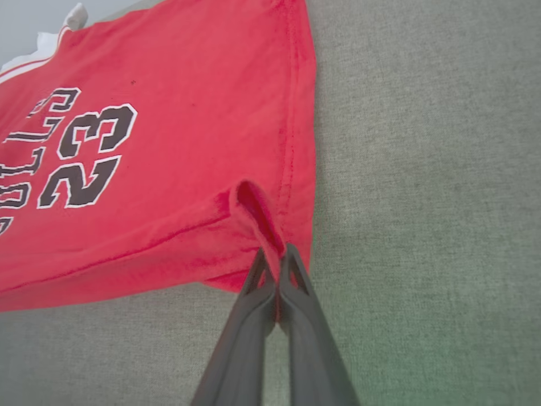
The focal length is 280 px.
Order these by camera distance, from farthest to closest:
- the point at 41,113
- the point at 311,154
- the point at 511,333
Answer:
the point at 41,113, the point at 311,154, the point at 511,333

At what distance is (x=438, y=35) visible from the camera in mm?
171

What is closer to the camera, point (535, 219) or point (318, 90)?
point (535, 219)

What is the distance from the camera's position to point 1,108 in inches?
11.81

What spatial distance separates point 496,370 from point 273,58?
208mm

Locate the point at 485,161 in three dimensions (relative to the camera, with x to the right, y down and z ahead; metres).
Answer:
(0.108, -0.021, 0.136)

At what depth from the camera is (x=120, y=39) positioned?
26.2 cm

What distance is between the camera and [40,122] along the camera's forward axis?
25.6 centimetres

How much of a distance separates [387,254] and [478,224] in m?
0.044

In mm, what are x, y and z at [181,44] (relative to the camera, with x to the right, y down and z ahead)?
(-73, -130, 229)

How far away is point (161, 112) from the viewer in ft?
0.685

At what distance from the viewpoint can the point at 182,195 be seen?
0.172m

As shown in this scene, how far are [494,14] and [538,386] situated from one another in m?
0.205

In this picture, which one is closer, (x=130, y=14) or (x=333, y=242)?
(x=333, y=242)

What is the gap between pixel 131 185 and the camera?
19.1 cm

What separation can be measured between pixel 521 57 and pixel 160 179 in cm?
22.6

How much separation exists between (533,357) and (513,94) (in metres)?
0.128

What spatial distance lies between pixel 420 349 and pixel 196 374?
115 millimetres

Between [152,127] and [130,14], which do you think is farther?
[130,14]

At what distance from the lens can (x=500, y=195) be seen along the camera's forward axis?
0.129m

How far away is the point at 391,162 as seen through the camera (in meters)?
0.151

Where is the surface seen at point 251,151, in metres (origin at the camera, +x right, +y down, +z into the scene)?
(-0.011, -0.030, 0.168)

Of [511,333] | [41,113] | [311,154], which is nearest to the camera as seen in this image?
[511,333]
